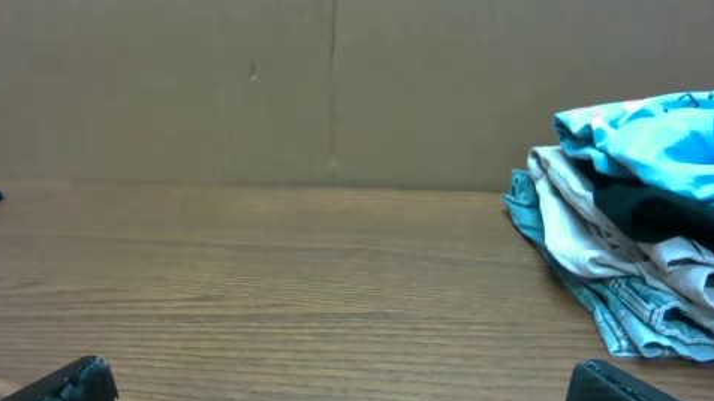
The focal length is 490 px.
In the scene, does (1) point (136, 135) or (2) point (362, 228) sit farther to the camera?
(1) point (136, 135)

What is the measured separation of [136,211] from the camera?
2.004ft

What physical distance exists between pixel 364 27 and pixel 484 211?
0.842ft

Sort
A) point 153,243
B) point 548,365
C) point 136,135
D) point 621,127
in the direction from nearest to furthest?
point 548,365
point 621,127
point 153,243
point 136,135

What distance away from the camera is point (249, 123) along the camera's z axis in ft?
2.080

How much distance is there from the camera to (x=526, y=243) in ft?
1.679

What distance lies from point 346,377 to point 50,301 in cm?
29.4

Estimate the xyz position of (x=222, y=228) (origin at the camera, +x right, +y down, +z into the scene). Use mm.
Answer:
(-158, 33, 565)

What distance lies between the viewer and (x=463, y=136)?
1.986 feet

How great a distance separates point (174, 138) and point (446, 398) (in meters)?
0.506

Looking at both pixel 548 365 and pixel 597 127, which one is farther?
pixel 597 127

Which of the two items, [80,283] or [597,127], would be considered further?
[80,283]

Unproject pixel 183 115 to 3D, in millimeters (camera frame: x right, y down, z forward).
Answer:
(-233, -113, 643)

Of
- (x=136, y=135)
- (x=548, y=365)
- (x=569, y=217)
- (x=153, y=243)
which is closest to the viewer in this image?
(x=548, y=365)

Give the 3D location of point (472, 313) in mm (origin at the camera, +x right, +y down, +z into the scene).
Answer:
(96, 94, 407)

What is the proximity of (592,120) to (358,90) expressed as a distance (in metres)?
0.274

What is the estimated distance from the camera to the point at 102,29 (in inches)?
23.78

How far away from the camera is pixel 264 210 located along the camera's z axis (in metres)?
0.605

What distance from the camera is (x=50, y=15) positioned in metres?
0.606

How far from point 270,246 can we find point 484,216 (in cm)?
25.0

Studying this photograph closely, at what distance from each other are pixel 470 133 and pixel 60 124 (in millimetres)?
568

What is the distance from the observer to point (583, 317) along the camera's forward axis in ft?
1.307

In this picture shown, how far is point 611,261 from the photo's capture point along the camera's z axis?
370 mm
